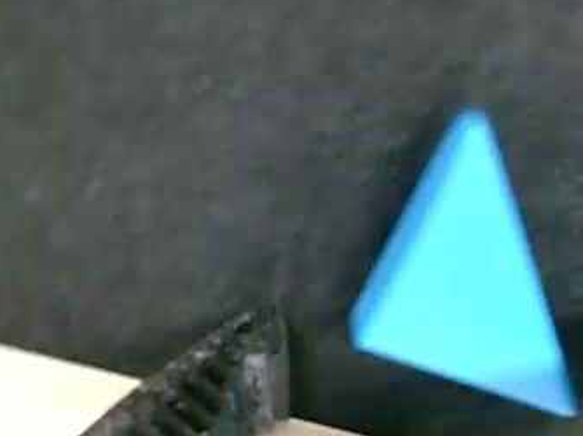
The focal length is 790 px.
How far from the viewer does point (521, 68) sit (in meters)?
0.105

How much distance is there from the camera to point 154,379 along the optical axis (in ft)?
0.355

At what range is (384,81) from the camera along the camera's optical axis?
10.6cm

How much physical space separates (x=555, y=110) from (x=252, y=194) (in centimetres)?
4.4

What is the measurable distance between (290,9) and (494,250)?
44mm

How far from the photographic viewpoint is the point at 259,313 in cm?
12.3

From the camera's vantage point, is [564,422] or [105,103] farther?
[564,422]

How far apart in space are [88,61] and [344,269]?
4.8 cm

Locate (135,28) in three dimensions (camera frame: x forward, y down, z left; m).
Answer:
(0.104, -0.024, 0.020)

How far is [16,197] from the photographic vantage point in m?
0.117

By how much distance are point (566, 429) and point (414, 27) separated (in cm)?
7.7

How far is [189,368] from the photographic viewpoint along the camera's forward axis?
0.359 feet

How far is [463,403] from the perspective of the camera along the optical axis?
0.439 feet

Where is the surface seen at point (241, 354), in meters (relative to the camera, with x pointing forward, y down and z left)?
(0.113, 0.020, 0.007)

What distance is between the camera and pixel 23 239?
0.394 feet

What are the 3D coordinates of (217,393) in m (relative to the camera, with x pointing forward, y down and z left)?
(0.108, 0.024, 0.010)

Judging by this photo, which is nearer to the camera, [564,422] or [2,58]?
[2,58]

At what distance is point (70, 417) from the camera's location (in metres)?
0.128

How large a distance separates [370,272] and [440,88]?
3.1 centimetres
